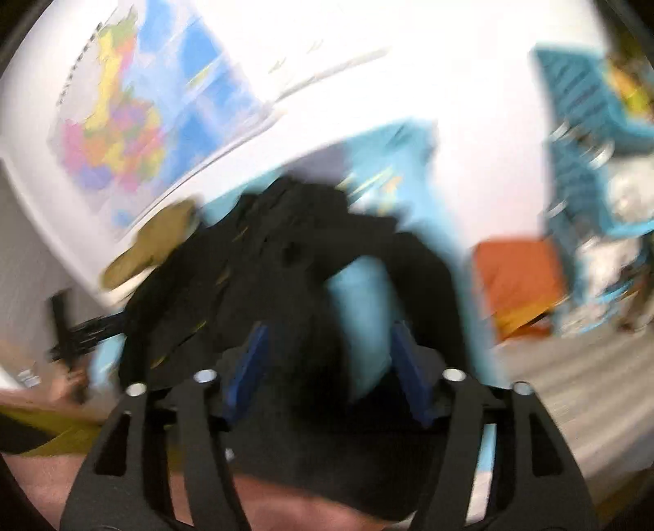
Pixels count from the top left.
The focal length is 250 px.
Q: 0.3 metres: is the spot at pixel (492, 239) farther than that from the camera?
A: yep
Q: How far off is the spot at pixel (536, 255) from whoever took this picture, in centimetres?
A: 54.2
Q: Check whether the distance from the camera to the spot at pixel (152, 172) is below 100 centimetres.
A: yep
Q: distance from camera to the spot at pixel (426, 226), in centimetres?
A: 25.9
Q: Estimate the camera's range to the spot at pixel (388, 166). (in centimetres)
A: 39.0
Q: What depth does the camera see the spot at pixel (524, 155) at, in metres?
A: 0.420
